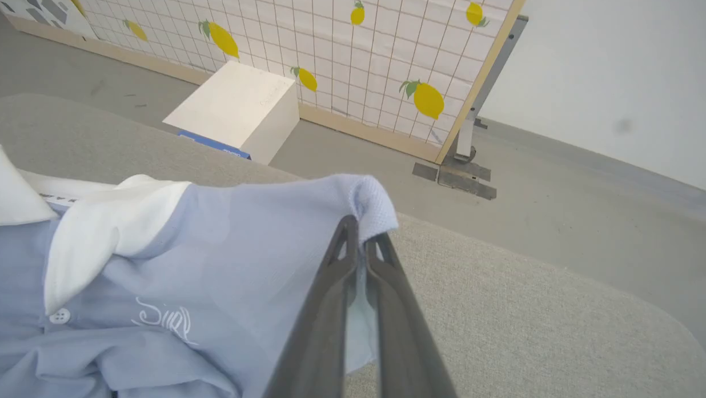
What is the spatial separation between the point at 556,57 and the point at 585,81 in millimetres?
104

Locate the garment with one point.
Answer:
(242,245)

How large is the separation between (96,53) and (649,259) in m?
1.927

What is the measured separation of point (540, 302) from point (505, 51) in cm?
64.8

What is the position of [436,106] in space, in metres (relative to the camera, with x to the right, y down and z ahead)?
(0.209, -0.231, 0.701)

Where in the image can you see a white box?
(236, 107)

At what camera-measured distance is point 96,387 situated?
177 mm

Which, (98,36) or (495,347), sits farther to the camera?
(98,36)

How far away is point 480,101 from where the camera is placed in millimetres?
814

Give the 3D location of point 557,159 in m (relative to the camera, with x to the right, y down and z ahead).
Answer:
(0.653, -0.124, 0.888)

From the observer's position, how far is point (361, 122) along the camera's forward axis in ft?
2.711

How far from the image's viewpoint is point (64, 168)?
0.319m

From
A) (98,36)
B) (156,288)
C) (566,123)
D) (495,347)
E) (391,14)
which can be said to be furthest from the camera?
(98,36)

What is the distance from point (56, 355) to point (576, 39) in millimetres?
963

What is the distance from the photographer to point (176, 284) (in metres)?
0.173

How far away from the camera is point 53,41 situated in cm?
105.9

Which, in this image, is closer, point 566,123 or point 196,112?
point 196,112

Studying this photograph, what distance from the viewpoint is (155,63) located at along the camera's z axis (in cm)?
94.0

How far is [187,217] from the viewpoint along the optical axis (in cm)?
17.8
